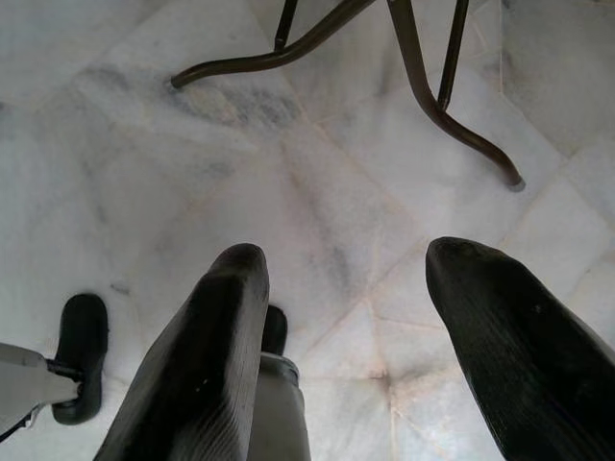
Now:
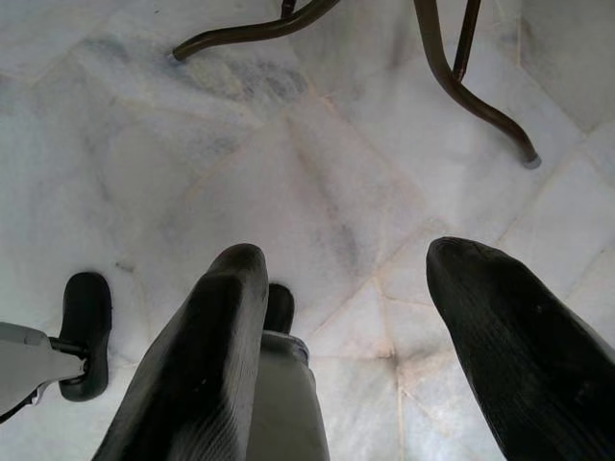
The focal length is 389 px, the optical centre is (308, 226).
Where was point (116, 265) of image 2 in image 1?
[112, 287]
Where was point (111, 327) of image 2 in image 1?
[107, 348]
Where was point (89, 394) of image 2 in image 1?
[82, 417]
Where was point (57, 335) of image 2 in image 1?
[53, 357]
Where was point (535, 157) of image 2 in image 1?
[519, 181]
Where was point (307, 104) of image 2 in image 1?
[299, 130]
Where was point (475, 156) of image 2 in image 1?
[462, 179]
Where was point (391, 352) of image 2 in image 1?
[383, 373]
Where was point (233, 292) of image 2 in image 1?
on the gripper
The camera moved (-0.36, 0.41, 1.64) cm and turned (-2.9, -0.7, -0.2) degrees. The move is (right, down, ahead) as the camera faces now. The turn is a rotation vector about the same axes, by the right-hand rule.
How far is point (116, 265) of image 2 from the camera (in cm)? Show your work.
In image 1: (112, 287)
Lens distortion: small
Corrected for the turn = (112, 287) rotated by (2.9, 0.7, 0.2) degrees = (119, 266)
Parallax in x = 119 - 116 = 3 px, too small to triangulate
Depth by eye ~ 62.0 cm
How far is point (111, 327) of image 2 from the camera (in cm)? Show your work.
In image 1: (107, 348)
Lens distortion: small
Corrected for the turn = (107, 348) rotated by (2.9, 0.7, 0.2) degrees = (115, 325)
Parallax in x = 115 - 111 = 4 px, too small to triangulate
Depth by eye ~ 61.2 cm
